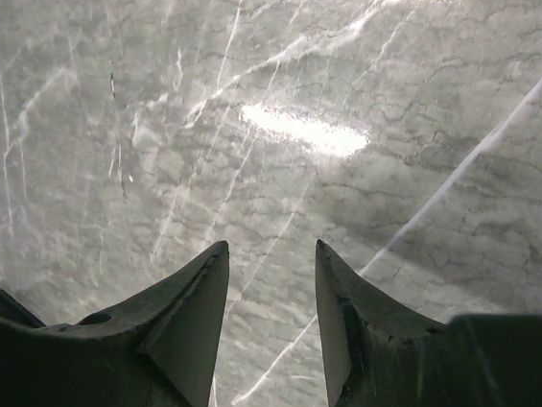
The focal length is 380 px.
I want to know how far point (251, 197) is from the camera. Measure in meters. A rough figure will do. Looks like 0.19 m.
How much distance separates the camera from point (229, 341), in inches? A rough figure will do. That's 10 in.
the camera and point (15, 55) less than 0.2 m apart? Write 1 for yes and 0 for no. 0
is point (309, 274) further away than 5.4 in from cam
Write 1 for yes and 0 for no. 1
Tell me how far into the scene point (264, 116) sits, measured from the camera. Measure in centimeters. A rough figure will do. It's 16 cm away.
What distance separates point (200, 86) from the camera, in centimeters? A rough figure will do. Estimated at 18 cm.
